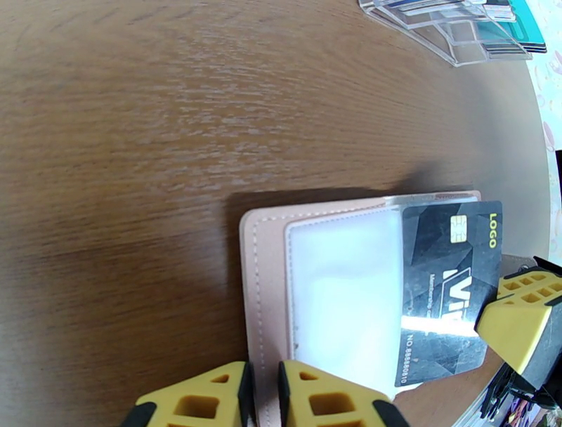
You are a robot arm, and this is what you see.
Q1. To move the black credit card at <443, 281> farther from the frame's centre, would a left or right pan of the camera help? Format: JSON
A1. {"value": "left"}

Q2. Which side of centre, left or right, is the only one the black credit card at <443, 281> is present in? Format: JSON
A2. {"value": "right"}

